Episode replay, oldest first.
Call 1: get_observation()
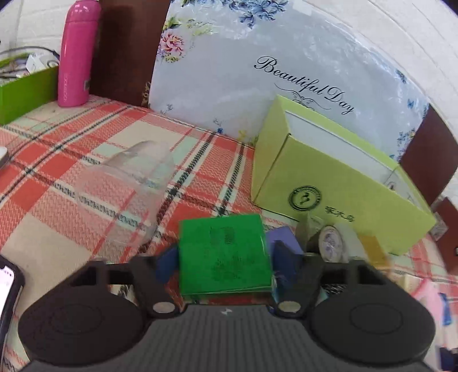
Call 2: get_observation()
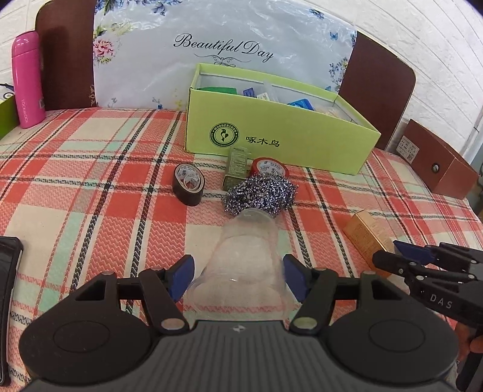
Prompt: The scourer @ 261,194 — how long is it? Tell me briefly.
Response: The estimated length of the scourer @ 261,194 is 7.0 cm.

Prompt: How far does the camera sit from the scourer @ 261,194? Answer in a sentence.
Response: In this image, the depth of the scourer @ 261,194 is roughly 20.9 cm.

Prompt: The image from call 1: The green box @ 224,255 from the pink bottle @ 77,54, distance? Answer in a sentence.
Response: The vector from the green box @ 224,255 to the pink bottle @ 77,54 has a length of 37.0 cm.

